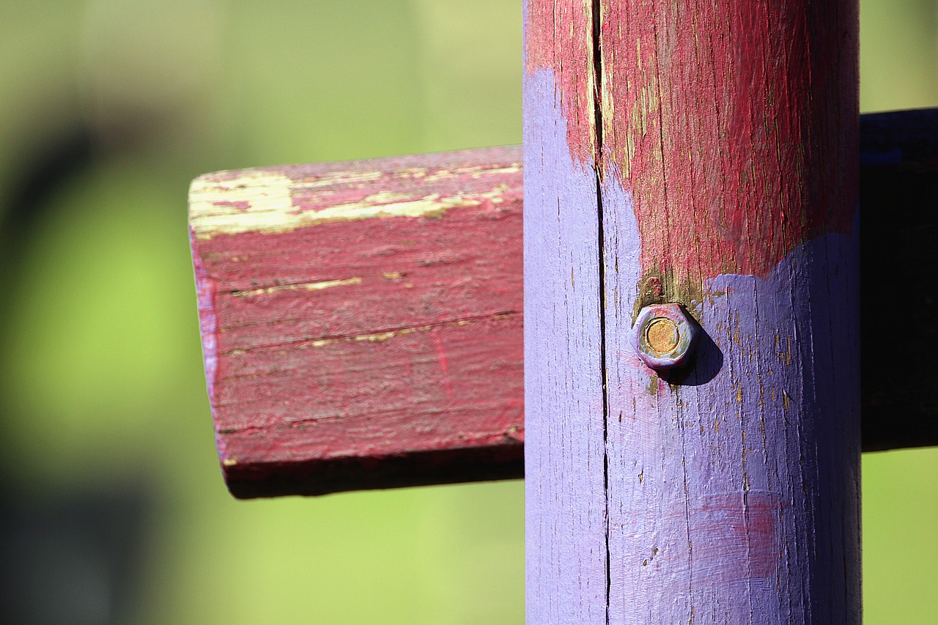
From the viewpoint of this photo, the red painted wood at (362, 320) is 41 centimetres away.
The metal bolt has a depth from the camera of 33 centimetres.
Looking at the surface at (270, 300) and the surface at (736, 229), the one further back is the surface at (270, 300).
